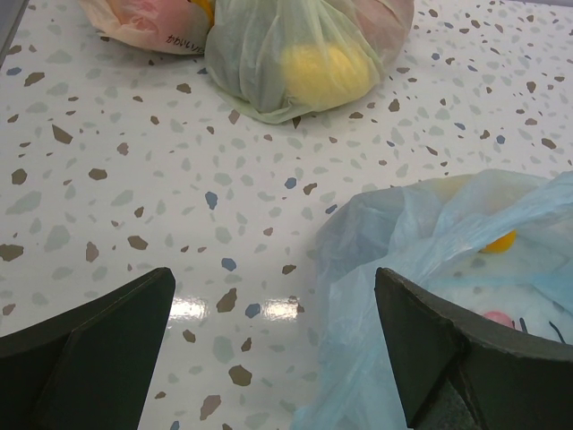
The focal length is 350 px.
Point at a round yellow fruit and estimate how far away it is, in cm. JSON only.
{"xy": [327, 76], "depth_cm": 35.4}
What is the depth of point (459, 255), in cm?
20.8
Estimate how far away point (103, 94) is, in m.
0.407
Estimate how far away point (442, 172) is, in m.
0.424
